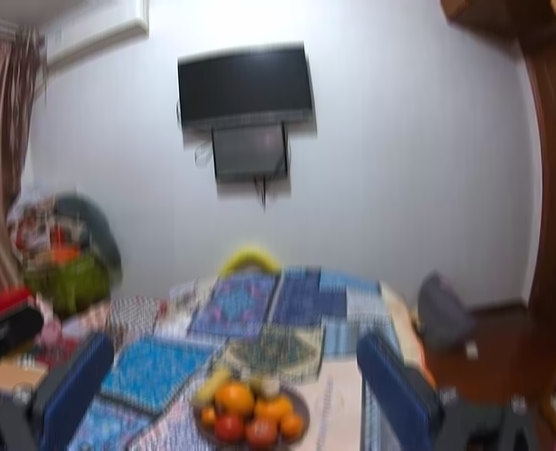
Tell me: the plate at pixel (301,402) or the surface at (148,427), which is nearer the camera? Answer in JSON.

{"estimate": "surface at (148,427)"}

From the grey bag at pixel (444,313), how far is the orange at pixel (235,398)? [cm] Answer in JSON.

{"estimate_cm": 147.0}

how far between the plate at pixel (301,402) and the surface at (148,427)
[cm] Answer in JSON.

{"estimate_cm": 27.0}

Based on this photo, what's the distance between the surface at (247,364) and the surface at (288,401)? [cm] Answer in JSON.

{"estimate_cm": 19.2}

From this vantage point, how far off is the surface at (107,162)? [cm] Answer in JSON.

{"estimate_cm": 163.9}

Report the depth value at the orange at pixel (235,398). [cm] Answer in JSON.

{"estimate_cm": 39.2}

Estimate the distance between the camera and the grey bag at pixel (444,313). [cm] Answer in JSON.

{"estimate_cm": 141.9}

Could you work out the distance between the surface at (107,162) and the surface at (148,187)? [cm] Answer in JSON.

{"estimate_cm": 36.0}

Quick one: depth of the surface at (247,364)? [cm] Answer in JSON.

{"estimate_cm": 58.0}

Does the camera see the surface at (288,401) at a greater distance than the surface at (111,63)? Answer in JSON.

{"estimate": false}

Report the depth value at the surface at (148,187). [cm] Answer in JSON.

{"estimate_cm": 165.4}

